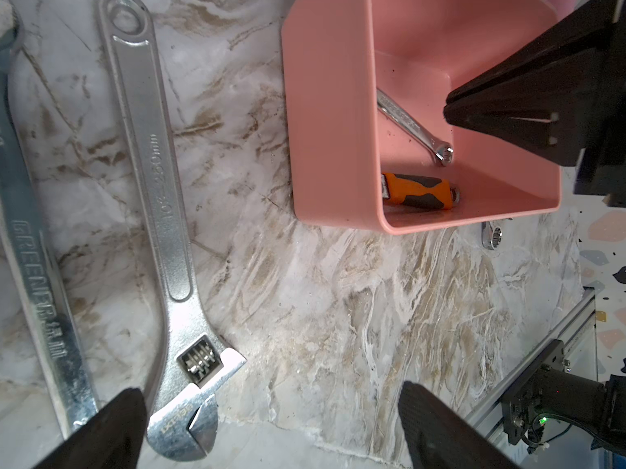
**Is the salmon-pink storage box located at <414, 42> less than 40 cm from the gripper's fingertips?
A. Yes B. No**
A

**Is the adjacent spanner located at <439, 147> less than 40 cm from the gripper's fingertips?
A. No B. Yes**
B

**Is the wrench located at <197, 361> less than 14 cm from the gripper's fingertips?
A. No B. Yes**
B

